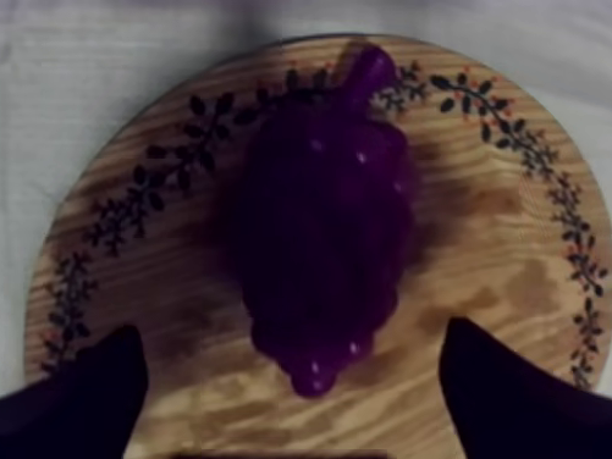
Say the depth of the spot at pixel <382, 370>. In millimeters, please. Just the number. 213
Say the depth of the spot at pixel <593, 215>. In millimeters, please. Just the number. 207
Say the depth of the spot at pixel <425, 327>. In millimeters, please. Just the number. 212
Say the depth of the spot at pixel <356, 103>. In millimeters, please. Just the number. 149
